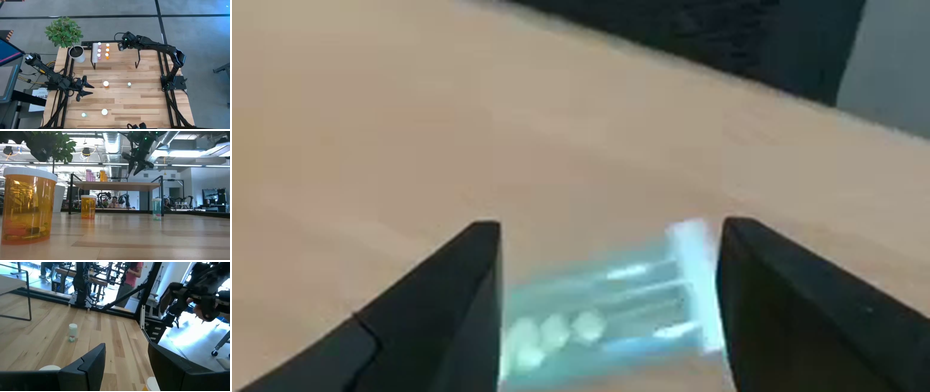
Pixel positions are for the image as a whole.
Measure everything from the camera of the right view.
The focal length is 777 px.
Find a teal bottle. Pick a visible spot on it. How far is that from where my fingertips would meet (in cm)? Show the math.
Where the fingertips would meet: at (615, 251), depth ~ 10.9 cm
Teal bottle: at (604, 314), depth ~ 17.3 cm
Forward = object depth - fingertip depth = 17.3 - 10.9 = 6.4 cm
Right of the fingertips ~ 0.4 cm
Down from the fingertips ~ 2.5 cm
Distance = sqrt(forward**2 + right**2 + down**2) = sqrt(6.4**2 + 0.4**2 + 2.5**2) = 6.9 cm
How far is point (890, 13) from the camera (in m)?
1.21
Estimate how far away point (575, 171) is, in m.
0.19
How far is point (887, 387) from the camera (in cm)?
6.2
